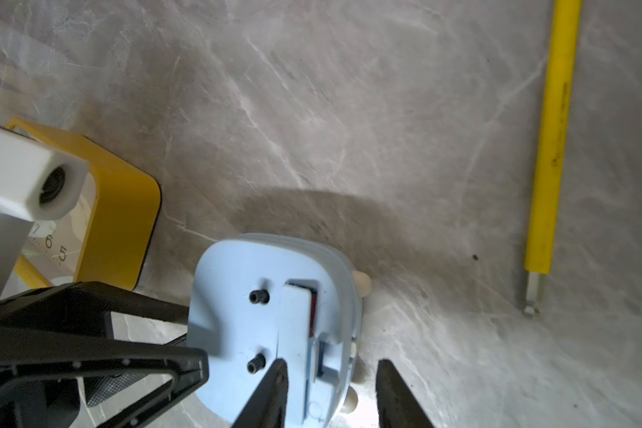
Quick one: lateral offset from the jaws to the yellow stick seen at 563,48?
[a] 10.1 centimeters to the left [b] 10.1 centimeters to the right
[b] 10.1 centimeters to the right
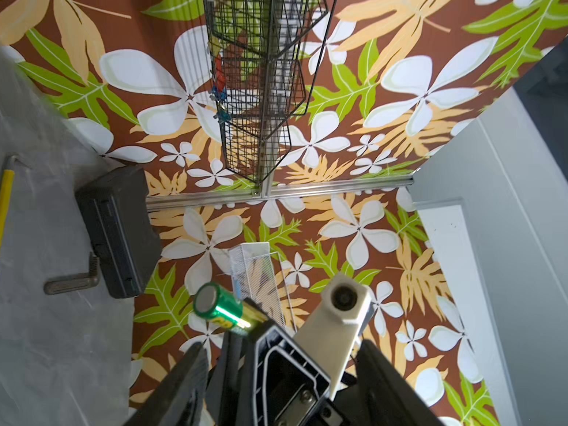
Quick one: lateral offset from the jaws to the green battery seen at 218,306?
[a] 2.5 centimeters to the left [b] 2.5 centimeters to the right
[a] 2.5 centimeters to the left
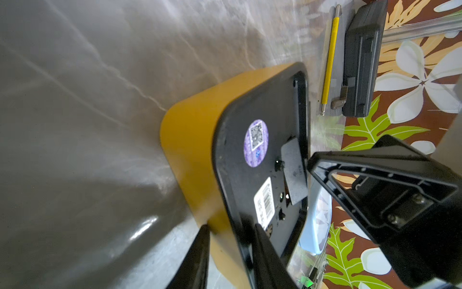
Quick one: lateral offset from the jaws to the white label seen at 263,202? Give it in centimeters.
2.0 centimeters to the right
